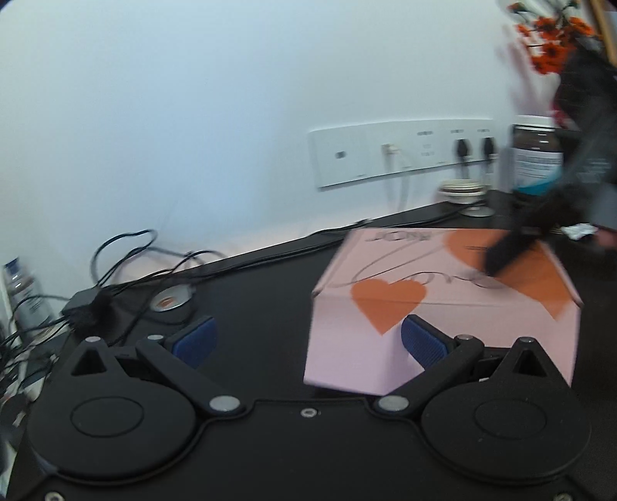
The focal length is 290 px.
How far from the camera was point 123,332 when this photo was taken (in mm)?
270

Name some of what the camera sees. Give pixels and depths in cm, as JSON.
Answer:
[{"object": "brown jar", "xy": [536, 158], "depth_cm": 33.4}, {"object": "black desk", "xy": [251, 293], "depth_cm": 31.7}, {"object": "box", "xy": [444, 308], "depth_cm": 15.0}]

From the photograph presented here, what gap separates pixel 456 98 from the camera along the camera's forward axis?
453 millimetres

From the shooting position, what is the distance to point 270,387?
0.617 feet

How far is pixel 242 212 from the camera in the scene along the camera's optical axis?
1.392 ft

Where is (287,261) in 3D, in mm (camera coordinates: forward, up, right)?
(380, -13, -28)

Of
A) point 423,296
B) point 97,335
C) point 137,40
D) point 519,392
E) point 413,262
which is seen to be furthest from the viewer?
point 137,40

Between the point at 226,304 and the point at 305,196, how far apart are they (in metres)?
0.218

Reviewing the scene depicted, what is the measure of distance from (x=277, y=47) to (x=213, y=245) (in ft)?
1.065

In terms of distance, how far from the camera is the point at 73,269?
0.366 m

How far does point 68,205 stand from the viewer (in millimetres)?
337

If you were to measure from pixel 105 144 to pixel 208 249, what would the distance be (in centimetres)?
23.7

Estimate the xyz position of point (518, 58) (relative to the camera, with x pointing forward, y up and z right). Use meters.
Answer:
(0.454, 0.489, 0.533)

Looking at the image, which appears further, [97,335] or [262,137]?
[262,137]

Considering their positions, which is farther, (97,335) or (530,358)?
(97,335)

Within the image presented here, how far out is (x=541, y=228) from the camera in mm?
116

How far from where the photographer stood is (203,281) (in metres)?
0.361

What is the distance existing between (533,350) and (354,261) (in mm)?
146
